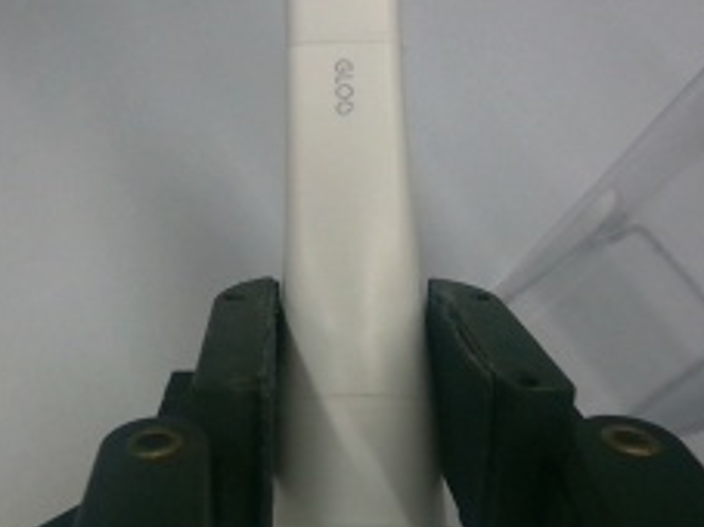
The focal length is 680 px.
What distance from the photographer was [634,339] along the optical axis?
0.568 ft

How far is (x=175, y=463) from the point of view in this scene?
0.208ft

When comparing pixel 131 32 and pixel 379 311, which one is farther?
pixel 131 32

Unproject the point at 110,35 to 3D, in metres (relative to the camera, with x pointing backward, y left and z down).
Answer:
(-0.183, 0.067, -0.063)

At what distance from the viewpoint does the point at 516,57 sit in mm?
206

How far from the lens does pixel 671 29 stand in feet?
0.731

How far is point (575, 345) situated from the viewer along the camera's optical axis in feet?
0.556

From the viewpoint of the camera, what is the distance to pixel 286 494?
3.37 inches

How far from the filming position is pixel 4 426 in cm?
13.6

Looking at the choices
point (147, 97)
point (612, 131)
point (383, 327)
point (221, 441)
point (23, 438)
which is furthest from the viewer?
point (612, 131)

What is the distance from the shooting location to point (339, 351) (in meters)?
0.090

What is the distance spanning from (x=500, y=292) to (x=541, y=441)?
100 millimetres

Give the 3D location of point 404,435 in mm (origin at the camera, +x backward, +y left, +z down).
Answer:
(-88, -7, 23)

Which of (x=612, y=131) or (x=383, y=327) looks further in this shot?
(x=612, y=131)

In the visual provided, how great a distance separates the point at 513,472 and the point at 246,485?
0.029m

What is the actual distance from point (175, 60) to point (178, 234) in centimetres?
5.3

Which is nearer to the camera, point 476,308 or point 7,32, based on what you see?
point 476,308

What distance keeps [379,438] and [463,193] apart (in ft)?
0.350

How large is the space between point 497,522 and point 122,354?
100 millimetres

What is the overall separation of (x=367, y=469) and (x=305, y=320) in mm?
21

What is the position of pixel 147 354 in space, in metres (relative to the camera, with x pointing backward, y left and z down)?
(-0.148, 0.046, 0.021)

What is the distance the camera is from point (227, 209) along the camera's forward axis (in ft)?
0.549

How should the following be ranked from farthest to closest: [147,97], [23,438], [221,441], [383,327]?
1. [147,97]
2. [23,438]
3. [383,327]
4. [221,441]
